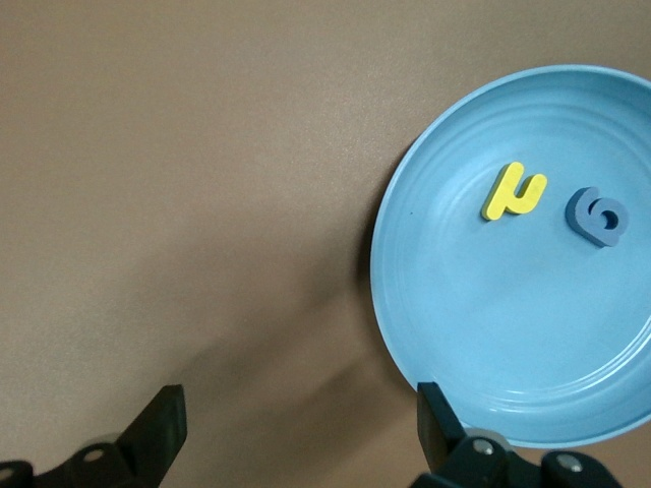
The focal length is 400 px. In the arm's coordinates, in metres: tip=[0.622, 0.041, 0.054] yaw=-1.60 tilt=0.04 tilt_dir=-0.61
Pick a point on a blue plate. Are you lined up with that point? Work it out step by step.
Blue plate: at (519, 314)
Where the gripper would land: (304, 343)
Gap right in the picture ≈ 0.121 m
Gap up in the picture ≈ 0.015 m
Picture right, in the arm's axes = (cos(yaw), sin(yaw)) = (cos(-1.60), sin(-1.60)) = (-0.029, -1.000)
Picture up, in the arm's axes = (-sin(yaw), cos(yaw)) = (1.000, -0.029)
Move = gap right · picture right + gap up · picture up = 0.121 · (-0.029, -1.000) + 0.015 · (1.000, -0.029) = (0.011, -0.121) m
New position = tip + move = (0.622, 0.041) + (0.011, -0.121) = (0.633, -0.080) m
Length of the move = √(0.011² + (-0.121)²) = 0.121 m
Lined up (within 0.02 m)? 0.121 ≥ 0.02, so no
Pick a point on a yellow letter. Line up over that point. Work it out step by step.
Yellow letter: at (502, 198)
Where the gripper would land: (304, 343)
Gap right in the picture ≈ 0.106 m
Gap up in the picture ≈ 0.079 m
Picture right, in the arm's axes = (cos(yaw), sin(yaw)) = (cos(-1.60), sin(-1.60)) = (-0.029, -1.000)
Picture up, in the arm's axes = (-sin(yaw), cos(yaw)) = (1.000, -0.029)
Move = gap right · picture right + gap up · picture up = 0.106 · (-0.029, -1.000) + 0.079 · (1.000, -0.029) = (0.076, -0.108) m
New position = tip + move = (0.622, 0.041) + (0.076, -0.108) = (0.698, -0.067) m
Length of the move = √(0.076² + (-0.108)²) = 0.132 m
Lined up before the move (within 0.02 m)? 0.132 ≥ 0.02, so no
